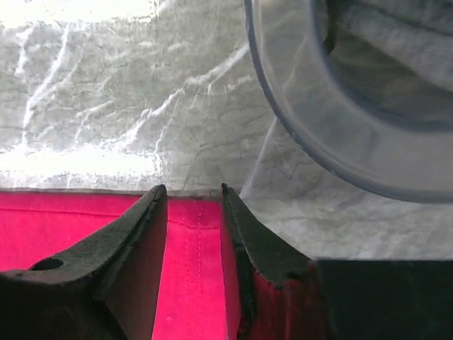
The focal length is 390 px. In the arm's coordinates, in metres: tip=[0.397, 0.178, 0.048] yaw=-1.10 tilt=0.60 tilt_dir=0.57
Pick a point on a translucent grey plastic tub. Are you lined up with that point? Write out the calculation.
Translucent grey plastic tub: at (399, 136)
Spot straight below the gripper: (200, 169)
Error right in the picture ≈ 0.052 m
Error up in the picture ≈ 0.039 m
Picture right, in the arm's axes = (cos(yaw), sin(yaw)) = (cos(-1.10), sin(-1.10)) = (0.454, -0.891)
Picture up, in the arm's axes = (-sin(yaw), cos(yaw)) = (0.891, 0.454)
Move = error right * picture right + error up * picture up = 0.052 * (0.454, -0.891) + 0.039 * (0.891, 0.454) = (0.058, -0.029) m
New position = tip + move = (0.397, 0.178) + (0.058, -0.029) = (0.455, 0.149) m
Length of the move = sqrt(0.058^2 + (-0.029)^2) = 0.065 m
Lined up (within 0.02 m)? 0.065 >= 0.02, so no
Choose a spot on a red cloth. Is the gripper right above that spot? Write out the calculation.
Red cloth: at (5, 229)
Spot straight below the gripper: (200, 169)
Error right in the picture ≈ -0.099 m
Error up in the picture ≈ -0.034 m
Picture right, in the arm's axes = (cos(yaw), sin(yaw)) = (cos(-1.10), sin(-1.10)) = (0.454, -0.891)
Picture up, in the arm's axes = (-sin(yaw), cos(yaw)) = (0.891, 0.454)
Move = error right * picture right + error up * picture up = -0.099 * (0.454, -0.891) + (-0.034) * (0.891, 0.454) = (-0.075, 0.073) m
New position = tip + move = (0.397, 0.178) + (-0.075, 0.073) = (0.322, 0.251) m
Length of the move = sqrt((-0.075)^2 + 0.073^2) = 0.105 m
Lined up (within 0.02 m)? 0.105 >= 0.02, so no
